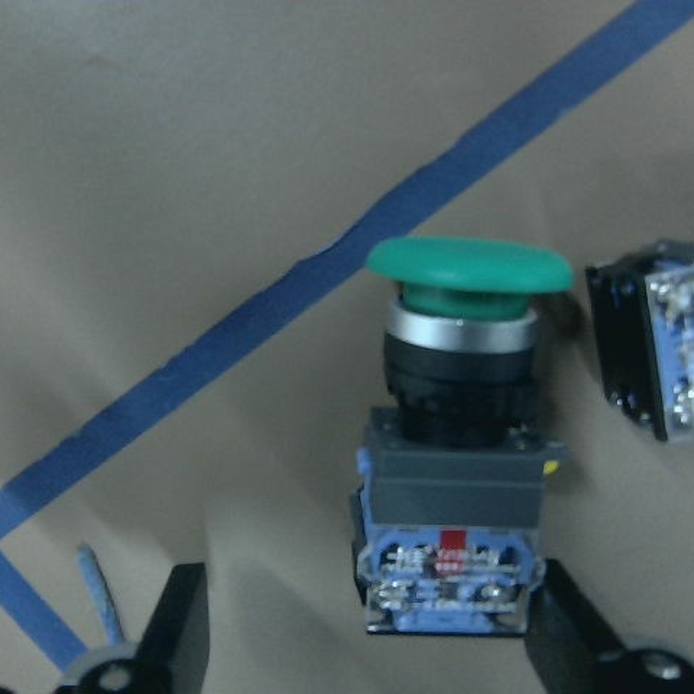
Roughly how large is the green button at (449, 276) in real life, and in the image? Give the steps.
Real span: about 3.5 cm
Endpoints: (374, 271), (570, 286)
Apparent span = sqrt((570 - 374)^2 + (286 - 271)^2) = 197 px
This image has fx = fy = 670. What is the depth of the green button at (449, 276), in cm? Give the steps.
Distance = focal length * real span / apparent span = 670 * 3.5 / 197 = 11.9 cm
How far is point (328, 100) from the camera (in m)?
0.145
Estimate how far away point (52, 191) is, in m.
0.149
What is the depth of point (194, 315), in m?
0.153
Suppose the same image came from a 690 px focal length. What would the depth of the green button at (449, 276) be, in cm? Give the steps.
Distance = focal length * real span / apparent span = 690 * 3.5 / 197 = 12.3 cm
